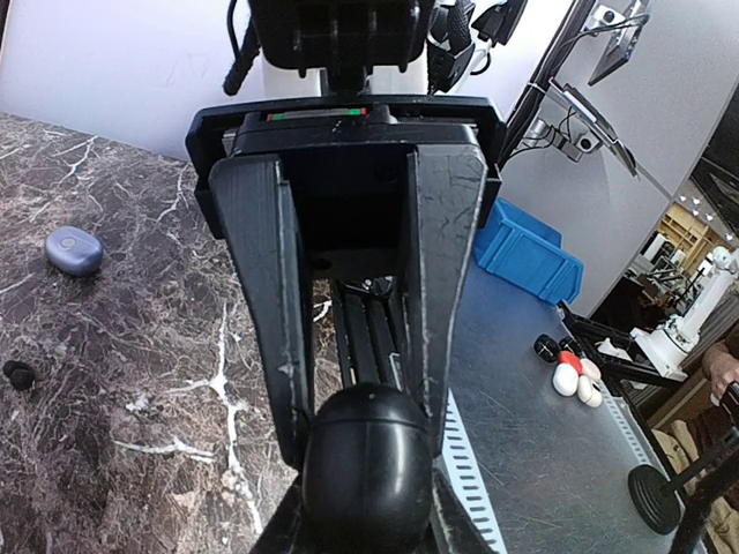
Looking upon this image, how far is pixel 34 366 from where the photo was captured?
8.62 inches

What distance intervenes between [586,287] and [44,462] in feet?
4.837

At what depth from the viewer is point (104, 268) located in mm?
331

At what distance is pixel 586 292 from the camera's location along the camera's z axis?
4.153 ft

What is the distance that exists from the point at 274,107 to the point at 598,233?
1.291 m

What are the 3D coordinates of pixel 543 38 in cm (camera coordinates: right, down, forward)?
(34.4, -45.1, 59.6)

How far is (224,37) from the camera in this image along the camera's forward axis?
21.25 inches

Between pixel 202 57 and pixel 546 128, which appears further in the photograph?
pixel 546 128

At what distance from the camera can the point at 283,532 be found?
0.064 metres

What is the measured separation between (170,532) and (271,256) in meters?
0.206

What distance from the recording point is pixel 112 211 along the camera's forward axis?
15.78 inches

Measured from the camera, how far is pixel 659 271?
4.172 m

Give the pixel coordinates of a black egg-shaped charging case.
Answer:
(367,462)

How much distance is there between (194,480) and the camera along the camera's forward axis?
0.731ft

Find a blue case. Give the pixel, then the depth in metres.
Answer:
(74, 248), 0.299 metres

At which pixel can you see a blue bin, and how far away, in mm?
(527,255), 710 mm

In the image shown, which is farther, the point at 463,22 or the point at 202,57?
the point at 202,57

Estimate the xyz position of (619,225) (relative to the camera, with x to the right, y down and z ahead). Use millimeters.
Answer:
(858, -176, 1112)

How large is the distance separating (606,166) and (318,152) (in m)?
1.191

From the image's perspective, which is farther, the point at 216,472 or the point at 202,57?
the point at 202,57
